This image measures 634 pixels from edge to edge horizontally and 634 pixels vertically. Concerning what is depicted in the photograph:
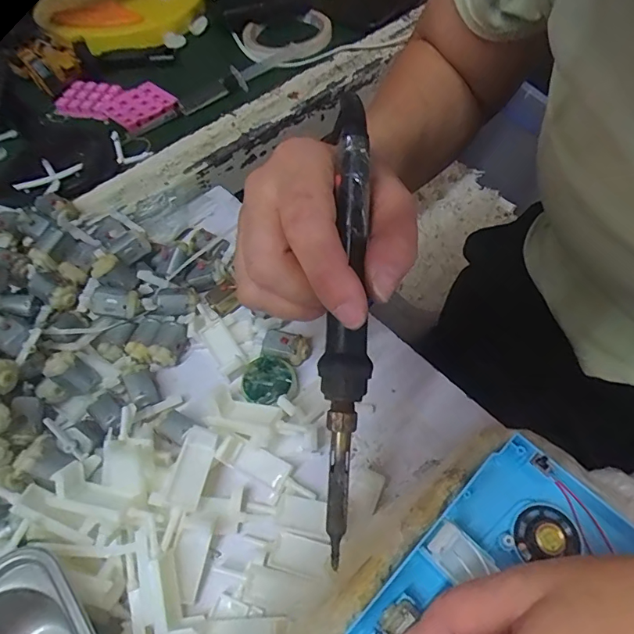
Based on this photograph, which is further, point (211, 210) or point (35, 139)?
point (35, 139)

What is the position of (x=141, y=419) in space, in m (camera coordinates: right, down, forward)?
(-0.105, 0.062, 0.286)

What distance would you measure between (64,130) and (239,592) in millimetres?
442

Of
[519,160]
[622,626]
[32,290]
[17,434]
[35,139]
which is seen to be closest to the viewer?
[622,626]

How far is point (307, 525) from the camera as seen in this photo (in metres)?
0.246

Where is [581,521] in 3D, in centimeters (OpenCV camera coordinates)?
(12.2, 9.5, 21.1)

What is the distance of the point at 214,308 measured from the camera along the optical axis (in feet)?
1.067

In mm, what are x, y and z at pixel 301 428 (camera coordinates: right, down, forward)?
(-9, 64, 266)

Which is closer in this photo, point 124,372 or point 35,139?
point 124,372

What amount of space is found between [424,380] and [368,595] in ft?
0.426

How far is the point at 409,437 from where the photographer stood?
27.6cm

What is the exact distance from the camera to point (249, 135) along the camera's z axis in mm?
419

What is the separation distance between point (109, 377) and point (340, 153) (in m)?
0.196

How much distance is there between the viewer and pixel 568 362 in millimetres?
356

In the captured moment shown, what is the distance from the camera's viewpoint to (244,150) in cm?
41.8

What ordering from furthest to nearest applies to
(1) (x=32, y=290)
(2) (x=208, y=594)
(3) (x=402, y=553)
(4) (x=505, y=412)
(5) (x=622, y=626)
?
(4) (x=505, y=412)
(1) (x=32, y=290)
(2) (x=208, y=594)
(3) (x=402, y=553)
(5) (x=622, y=626)

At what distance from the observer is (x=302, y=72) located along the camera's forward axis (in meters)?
0.464

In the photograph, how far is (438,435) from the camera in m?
0.273

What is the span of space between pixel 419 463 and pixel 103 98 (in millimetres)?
452

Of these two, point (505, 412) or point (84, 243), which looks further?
point (505, 412)

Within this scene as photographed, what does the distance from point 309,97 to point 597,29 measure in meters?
0.279

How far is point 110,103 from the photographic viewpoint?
46.2 centimetres

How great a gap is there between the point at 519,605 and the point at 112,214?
362 mm
